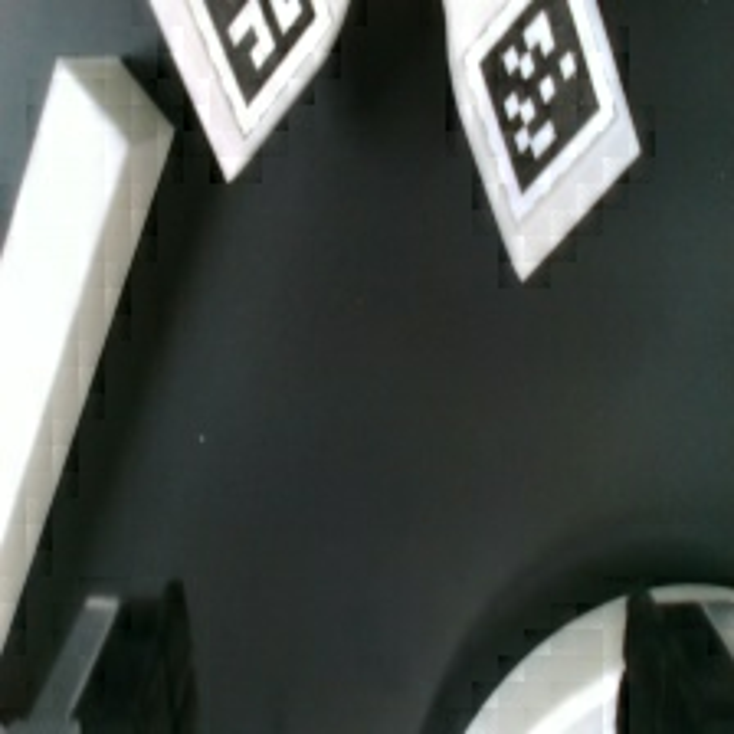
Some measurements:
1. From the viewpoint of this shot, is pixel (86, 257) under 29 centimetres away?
yes
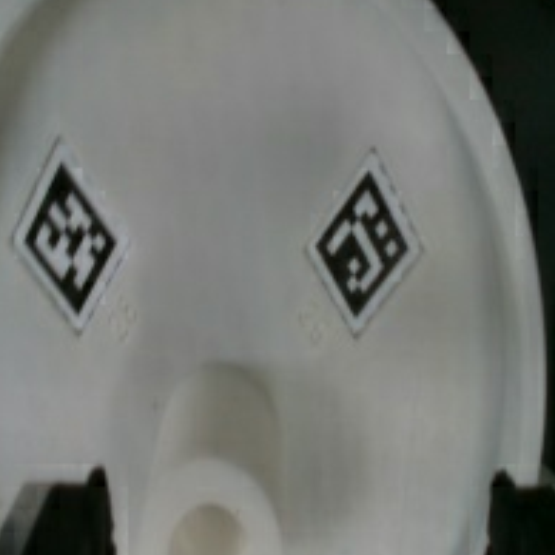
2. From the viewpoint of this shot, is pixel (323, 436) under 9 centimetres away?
no
